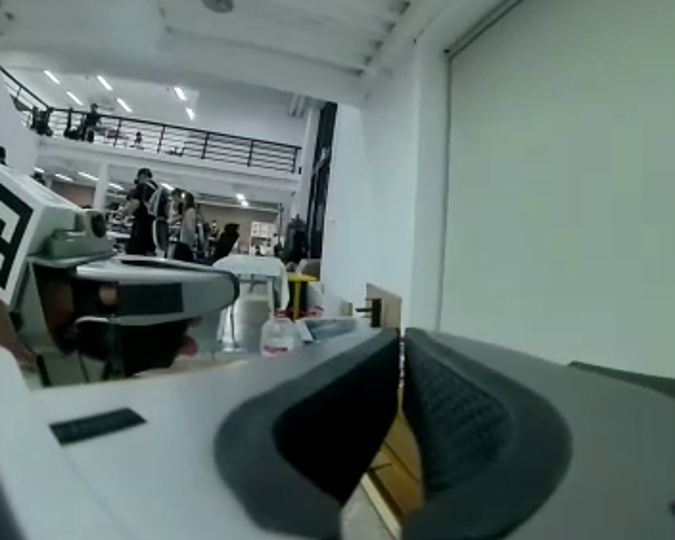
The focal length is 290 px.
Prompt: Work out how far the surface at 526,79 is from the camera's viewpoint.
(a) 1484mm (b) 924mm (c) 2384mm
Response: b

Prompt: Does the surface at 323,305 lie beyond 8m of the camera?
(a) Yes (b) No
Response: b

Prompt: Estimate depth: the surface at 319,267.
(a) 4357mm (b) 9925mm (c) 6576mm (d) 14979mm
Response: a

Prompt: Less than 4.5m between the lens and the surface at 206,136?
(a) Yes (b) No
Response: b

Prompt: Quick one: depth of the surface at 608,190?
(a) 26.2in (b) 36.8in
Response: a

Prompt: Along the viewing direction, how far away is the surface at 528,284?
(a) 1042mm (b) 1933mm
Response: a

